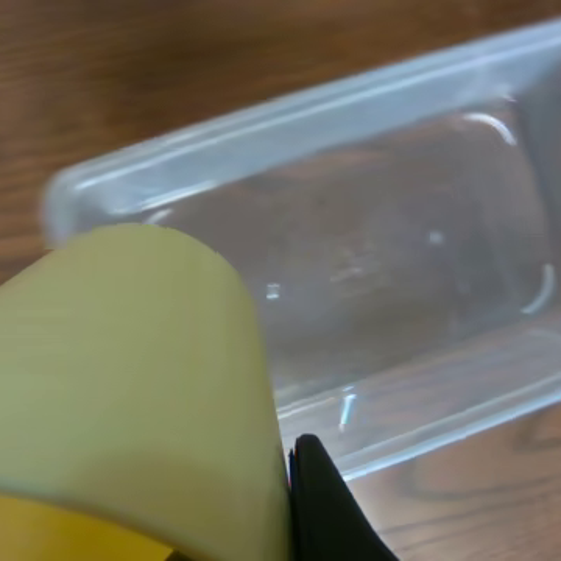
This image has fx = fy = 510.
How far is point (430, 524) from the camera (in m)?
0.361
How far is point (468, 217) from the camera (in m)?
0.354
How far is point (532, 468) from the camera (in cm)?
37.0
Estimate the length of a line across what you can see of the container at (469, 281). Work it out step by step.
Actual span ≈ 18.6 cm
Opposite edges: (329, 85), (446, 442)
Span in the image = √((446 − 329)² + (442 − 85)²) = 376 px
